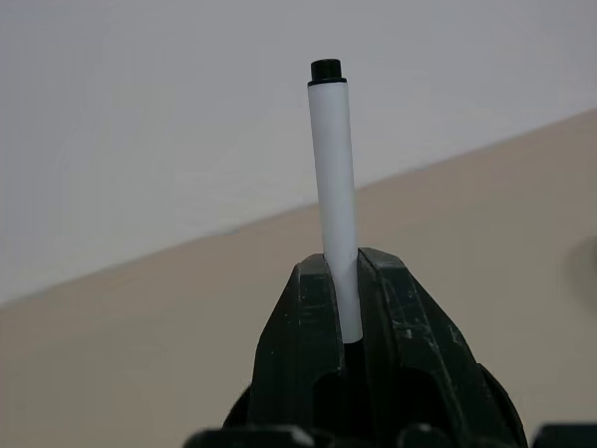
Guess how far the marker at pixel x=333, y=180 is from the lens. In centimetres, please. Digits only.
8.9
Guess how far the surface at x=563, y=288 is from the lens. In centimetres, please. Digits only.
30.9
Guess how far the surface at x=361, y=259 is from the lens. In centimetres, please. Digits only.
8.9
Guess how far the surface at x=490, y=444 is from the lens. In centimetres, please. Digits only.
5.3
